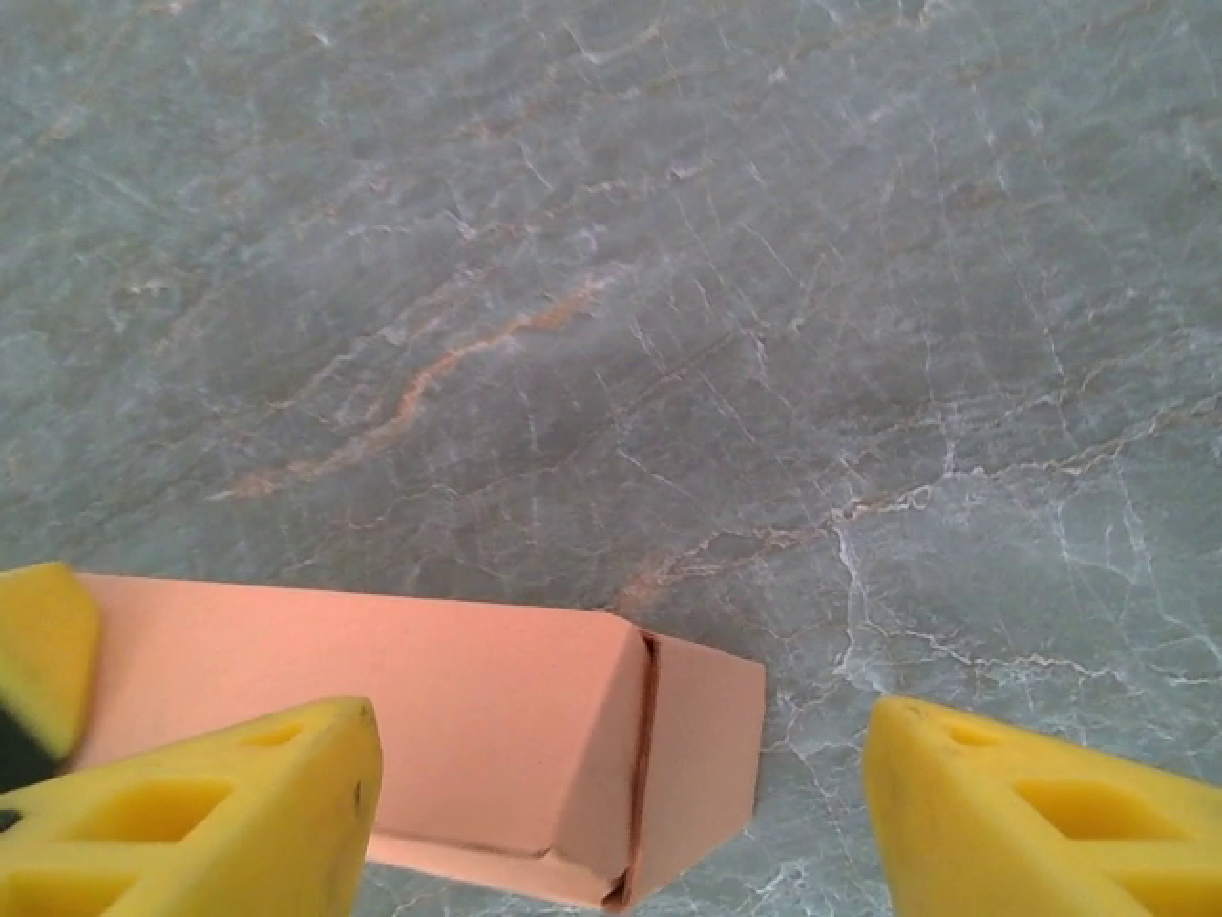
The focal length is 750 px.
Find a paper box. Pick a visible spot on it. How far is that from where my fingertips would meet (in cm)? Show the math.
Where the fingertips would meet: pixel (621, 733), depth ≈ 9.3 cm
Paper box: pixel (569, 749), depth ≈ 11.3 cm
Forward = object depth − fingertip depth = 11.3 − 9.3 = 2.0 cm
Right of the fingertips ≈ -0.8 cm
Down from the fingertips ≈ 1.0 cm
Total distance = √(forward² + right² + down²) = √(2.0² + (-0.8)² + 1.0²) = 2.4 cm
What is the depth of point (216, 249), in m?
0.333
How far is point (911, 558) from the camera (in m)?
0.202
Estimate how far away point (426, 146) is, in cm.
30.1
